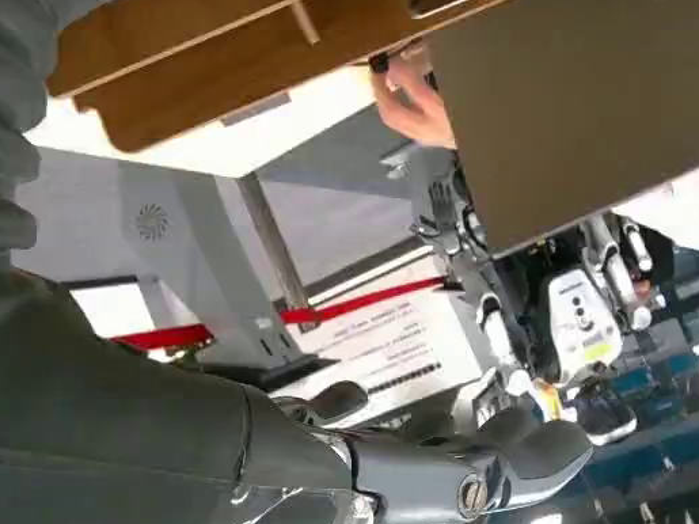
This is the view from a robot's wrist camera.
Input: What's the camera depth reading for the spot at pixel column 391, row 403 (meters)?
Output: 8.14
Input: What's the camera depth reading for the spot at pixel column 379, row 386 (meters)?
Output: 8.20
Input: What's the camera depth reading for the spot at pixel column 591, row 387 (meters)?
Output: 2.17
Input: What's the camera depth reading for the spot at pixel column 626, row 46 (meters)?
Output: 0.34
